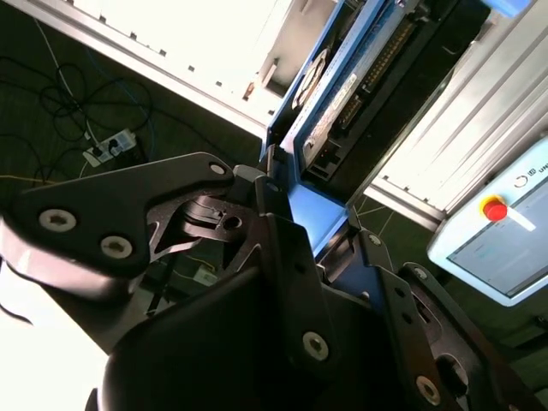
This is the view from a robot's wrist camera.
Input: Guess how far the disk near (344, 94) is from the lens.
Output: Depth: 0.129 m.
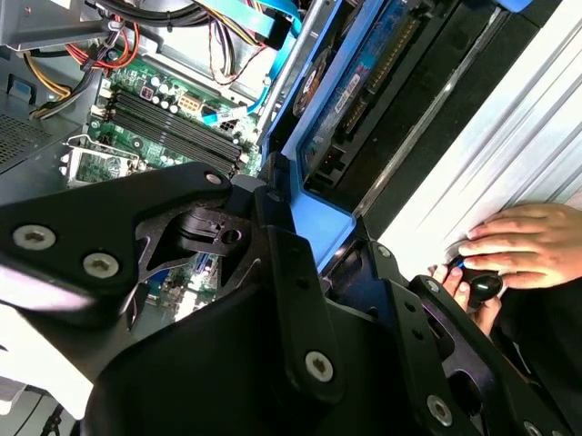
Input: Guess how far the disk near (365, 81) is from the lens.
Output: Depth: 0.124 m.
